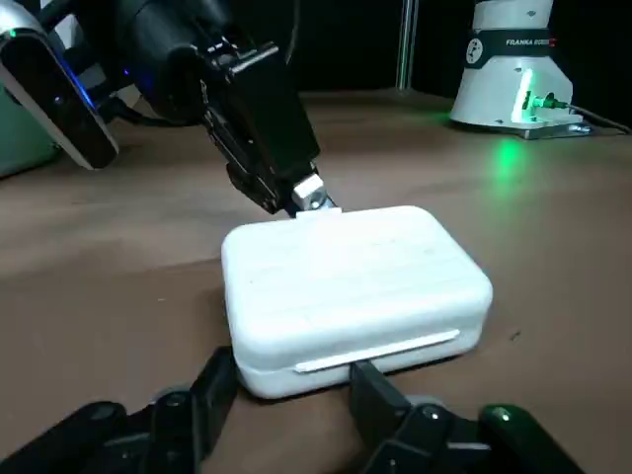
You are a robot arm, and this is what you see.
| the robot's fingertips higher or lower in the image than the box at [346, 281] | Lower |
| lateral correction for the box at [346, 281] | Right |
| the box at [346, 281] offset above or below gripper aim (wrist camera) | 0.04 m up |
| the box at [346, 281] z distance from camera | 0.15 m |
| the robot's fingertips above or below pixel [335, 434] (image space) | Above |
